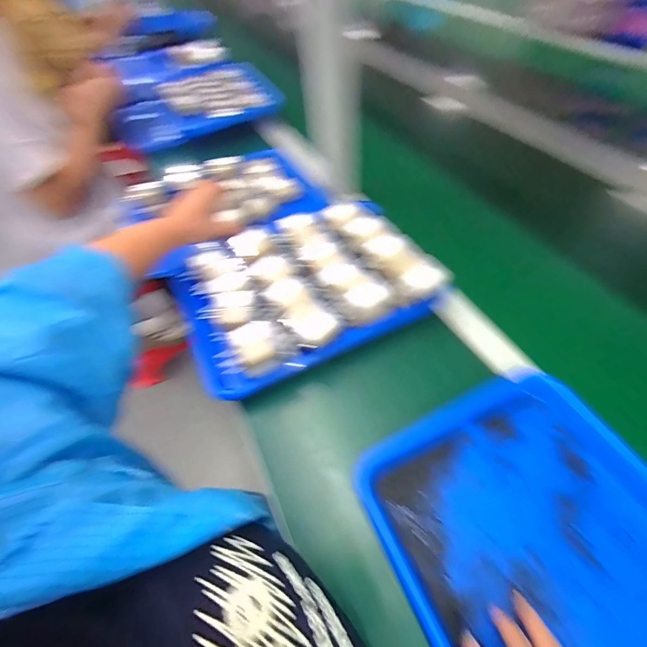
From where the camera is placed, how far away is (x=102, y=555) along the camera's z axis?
0.171 metres

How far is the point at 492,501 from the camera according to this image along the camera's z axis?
0.325 m

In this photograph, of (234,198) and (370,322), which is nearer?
(370,322)

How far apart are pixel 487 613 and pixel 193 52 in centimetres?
140.5

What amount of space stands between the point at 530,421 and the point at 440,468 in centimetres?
10.8

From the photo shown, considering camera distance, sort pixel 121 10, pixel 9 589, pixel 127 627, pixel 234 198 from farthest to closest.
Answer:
pixel 121 10
pixel 234 198
pixel 127 627
pixel 9 589

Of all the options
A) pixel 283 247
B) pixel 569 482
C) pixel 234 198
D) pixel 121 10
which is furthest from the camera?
pixel 121 10

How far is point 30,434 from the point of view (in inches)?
8.29

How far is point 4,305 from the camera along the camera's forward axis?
30.1cm

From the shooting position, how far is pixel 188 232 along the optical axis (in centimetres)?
47.7

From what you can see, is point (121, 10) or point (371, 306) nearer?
point (371, 306)

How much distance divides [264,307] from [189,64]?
1048mm

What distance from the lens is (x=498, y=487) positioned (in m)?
0.330

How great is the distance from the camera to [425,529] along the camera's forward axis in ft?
1.017

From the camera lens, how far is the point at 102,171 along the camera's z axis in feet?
2.659

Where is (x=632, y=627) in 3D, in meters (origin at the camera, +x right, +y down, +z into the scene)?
(0.252, 0.248, 0.268)

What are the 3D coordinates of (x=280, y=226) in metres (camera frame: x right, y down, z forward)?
(-0.063, -0.143, 0.483)

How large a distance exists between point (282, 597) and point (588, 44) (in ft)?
4.881

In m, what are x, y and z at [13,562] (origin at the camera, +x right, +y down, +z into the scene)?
(-0.141, 0.109, 0.149)

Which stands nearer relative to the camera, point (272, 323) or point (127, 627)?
point (127, 627)

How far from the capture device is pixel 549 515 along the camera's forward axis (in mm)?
312

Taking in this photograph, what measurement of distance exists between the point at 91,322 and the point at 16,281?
0.077 metres

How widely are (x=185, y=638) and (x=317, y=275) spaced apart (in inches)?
13.53
